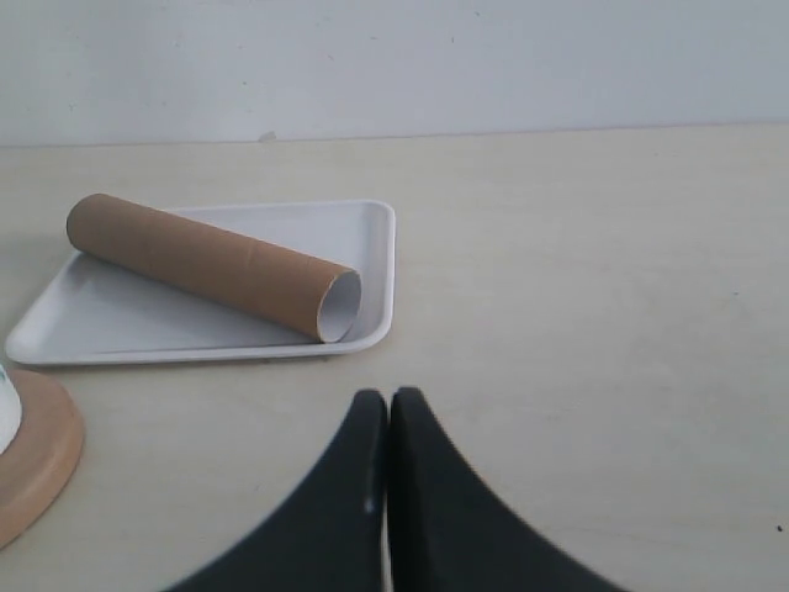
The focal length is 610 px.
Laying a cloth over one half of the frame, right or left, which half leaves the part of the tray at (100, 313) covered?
left
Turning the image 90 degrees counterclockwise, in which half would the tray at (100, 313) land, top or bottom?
bottom
